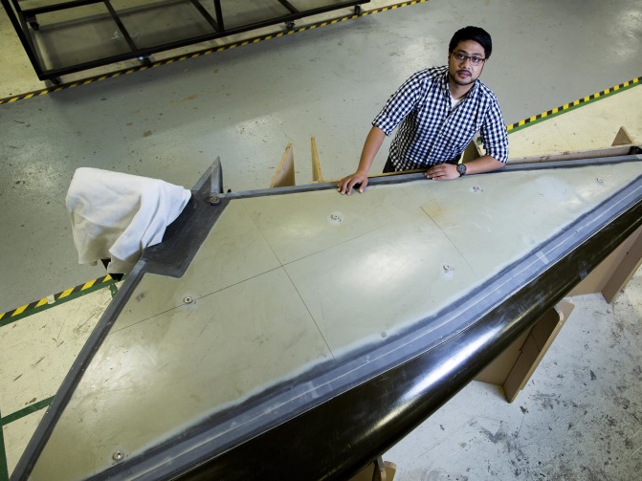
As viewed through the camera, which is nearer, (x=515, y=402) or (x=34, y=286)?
(x=515, y=402)

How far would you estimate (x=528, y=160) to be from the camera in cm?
208

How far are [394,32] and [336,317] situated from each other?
166 inches

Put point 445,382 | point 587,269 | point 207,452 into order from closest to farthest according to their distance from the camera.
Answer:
1. point 207,452
2. point 445,382
3. point 587,269

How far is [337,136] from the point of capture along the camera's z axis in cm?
348

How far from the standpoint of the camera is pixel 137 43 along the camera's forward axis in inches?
172

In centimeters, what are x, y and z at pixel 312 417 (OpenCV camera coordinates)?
(-2, 50, 121)

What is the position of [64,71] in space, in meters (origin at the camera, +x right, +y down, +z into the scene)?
(-2.17, -1.44, 3.69)

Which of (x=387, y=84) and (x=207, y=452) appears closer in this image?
(x=207, y=452)

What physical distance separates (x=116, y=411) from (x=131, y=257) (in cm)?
55

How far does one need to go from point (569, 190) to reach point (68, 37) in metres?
4.87

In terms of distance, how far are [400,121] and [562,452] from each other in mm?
1753

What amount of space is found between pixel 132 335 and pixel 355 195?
0.97 meters

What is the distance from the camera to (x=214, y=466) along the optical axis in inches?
44.1

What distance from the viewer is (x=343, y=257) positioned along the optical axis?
5.08 feet

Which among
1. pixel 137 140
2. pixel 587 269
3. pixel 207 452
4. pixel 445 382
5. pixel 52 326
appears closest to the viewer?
pixel 207 452

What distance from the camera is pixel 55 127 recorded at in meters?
3.58

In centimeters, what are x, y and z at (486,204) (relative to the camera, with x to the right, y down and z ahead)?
(70, -15, 176)

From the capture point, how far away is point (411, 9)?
5023 mm

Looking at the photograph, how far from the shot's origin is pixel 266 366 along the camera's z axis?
1.28 meters

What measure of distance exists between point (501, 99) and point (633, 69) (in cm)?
170

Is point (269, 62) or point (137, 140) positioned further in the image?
point (269, 62)

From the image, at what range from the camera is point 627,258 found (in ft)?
7.91
